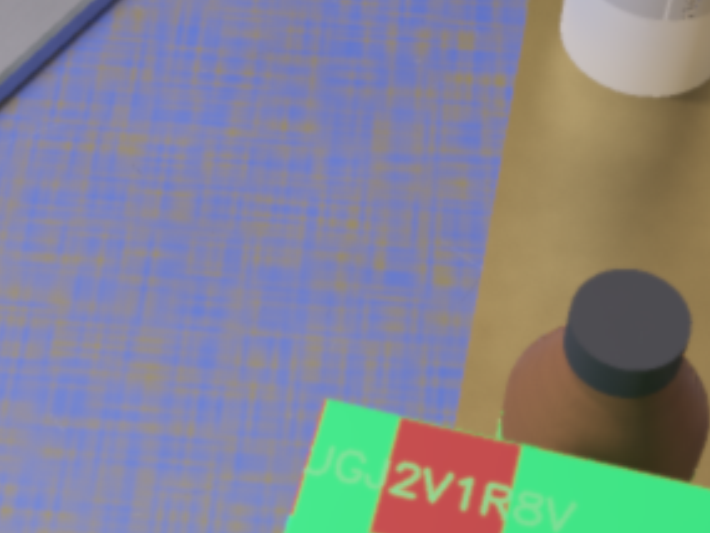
Point (46, 272) is how far from the camera?
A. 111.0 centimeters
B. 67.1 centimeters
B. 67.1 centimeters
is the camera less than 100 centimeters away from point (439, 225)
A. No
B. Yes
B. Yes
Is the camera more than 100 centimeters away from point (118, 486)?
A. Yes
B. No
B. No
